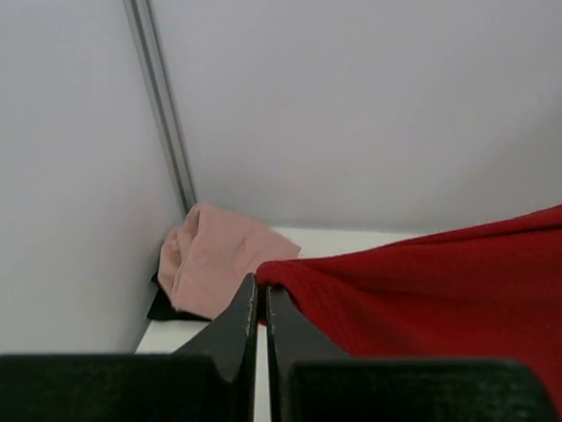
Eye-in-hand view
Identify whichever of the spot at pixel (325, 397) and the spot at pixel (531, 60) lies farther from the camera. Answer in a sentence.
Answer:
Of the spot at pixel (325, 397) and the spot at pixel (531, 60), the one sitting further away is the spot at pixel (531, 60).
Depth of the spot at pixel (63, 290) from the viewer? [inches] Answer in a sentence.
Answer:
From the viewpoint of this photo, the spot at pixel (63, 290) is 18.9in away.
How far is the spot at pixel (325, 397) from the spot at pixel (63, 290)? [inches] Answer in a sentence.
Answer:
Taking depth into account, the spot at pixel (325, 397) and the spot at pixel (63, 290) are 20.7in apart.
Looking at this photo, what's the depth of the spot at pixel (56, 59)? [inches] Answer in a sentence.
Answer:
The distance between the lens and the spot at pixel (56, 59) is 18.3in.
